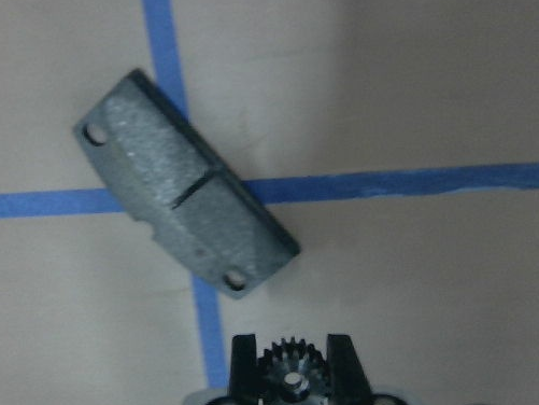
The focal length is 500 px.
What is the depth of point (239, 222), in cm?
18.0
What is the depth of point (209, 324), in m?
0.205
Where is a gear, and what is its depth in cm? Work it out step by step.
Pixel: (294, 369)
Edges: (263, 381), (327, 374)
Apparent size = √((327 − 263)² + (381 − 374)²) = 64 px
True size ≈ 1.7 cm
Distance from the camera = focal length × true size ÷ apparent size = 500 × 1.7 ÷ 64 = 13.3 cm
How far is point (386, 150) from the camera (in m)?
0.181
